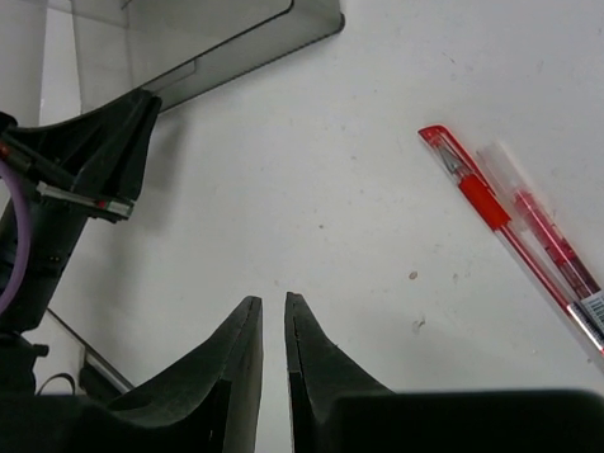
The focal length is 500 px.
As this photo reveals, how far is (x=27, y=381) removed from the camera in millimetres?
372

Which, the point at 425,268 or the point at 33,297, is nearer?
the point at 425,268

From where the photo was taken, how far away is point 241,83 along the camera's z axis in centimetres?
36.5

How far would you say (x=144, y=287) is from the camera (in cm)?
46.3

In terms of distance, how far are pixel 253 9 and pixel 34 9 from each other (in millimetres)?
408

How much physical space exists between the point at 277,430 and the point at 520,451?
0.349 metres

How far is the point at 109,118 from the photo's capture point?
1.185ft

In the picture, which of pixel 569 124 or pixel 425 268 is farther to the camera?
pixel 425 268

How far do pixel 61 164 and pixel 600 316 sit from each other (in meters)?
0.346

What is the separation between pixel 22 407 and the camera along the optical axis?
0.107 ft

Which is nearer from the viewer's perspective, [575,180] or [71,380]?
[575,180]

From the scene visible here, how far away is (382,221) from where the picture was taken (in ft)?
0.956

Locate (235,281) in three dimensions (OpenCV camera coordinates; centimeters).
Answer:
(-5.0, 4.1, 37.8)

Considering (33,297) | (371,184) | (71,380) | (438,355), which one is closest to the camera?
(438,355)

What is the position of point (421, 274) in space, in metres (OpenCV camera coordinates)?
(0.066, 0.027, 0.275)

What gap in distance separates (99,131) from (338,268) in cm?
20.2

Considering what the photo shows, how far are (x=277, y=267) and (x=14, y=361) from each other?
0.208 metres

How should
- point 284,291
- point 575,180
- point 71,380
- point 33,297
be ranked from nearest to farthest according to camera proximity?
point 575,180 < point 284,291 < point 33,297 < point 71,380

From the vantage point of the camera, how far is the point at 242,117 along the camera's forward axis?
366mm

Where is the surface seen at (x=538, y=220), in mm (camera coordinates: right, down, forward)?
(108, -3, 230)

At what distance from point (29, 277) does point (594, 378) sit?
0.367 metres

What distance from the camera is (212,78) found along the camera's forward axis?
37.4 cm

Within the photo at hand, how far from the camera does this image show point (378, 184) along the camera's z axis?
293 mm
